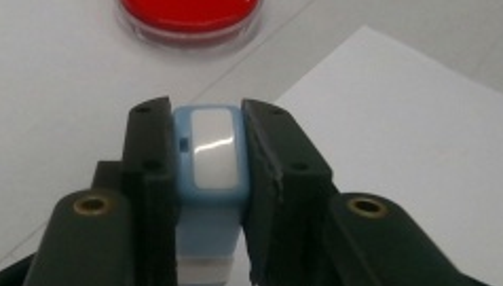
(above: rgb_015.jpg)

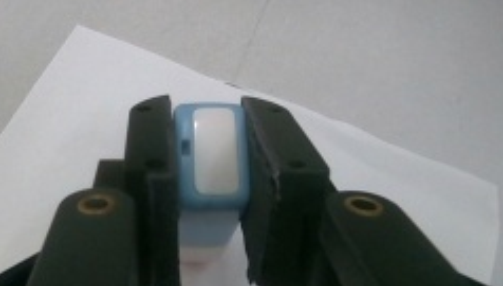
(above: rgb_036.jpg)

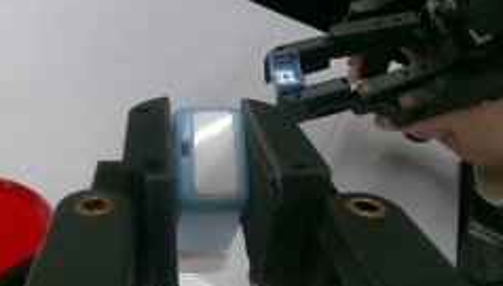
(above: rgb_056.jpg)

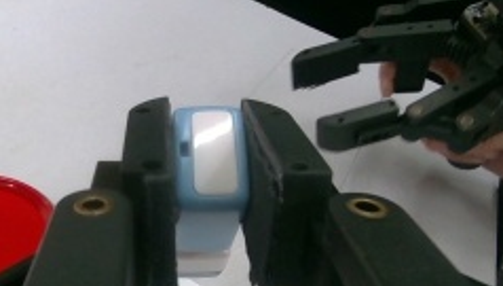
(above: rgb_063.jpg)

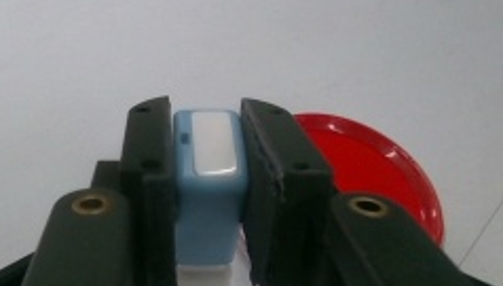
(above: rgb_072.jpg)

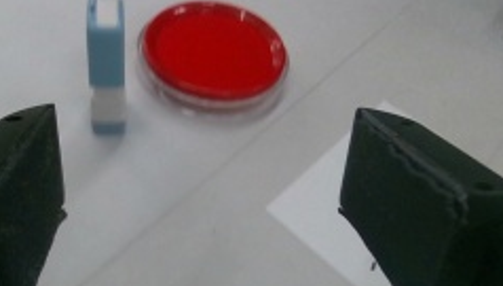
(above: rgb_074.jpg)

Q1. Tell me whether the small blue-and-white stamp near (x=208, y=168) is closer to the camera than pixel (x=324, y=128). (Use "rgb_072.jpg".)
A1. yes

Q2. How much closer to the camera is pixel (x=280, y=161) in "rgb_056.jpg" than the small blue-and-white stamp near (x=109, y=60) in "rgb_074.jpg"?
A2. 9.2cm

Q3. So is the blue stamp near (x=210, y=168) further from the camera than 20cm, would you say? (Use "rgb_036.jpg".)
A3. no

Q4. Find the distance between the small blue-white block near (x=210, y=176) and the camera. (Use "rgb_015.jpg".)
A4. 10.2cm

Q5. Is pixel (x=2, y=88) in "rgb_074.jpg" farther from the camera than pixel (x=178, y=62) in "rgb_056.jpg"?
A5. no

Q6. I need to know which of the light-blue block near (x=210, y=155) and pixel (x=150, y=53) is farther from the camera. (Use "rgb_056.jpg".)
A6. pixel (x=150, y=53)

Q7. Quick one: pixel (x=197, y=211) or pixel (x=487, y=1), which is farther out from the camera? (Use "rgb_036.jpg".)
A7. pixel (x=487, y=1)

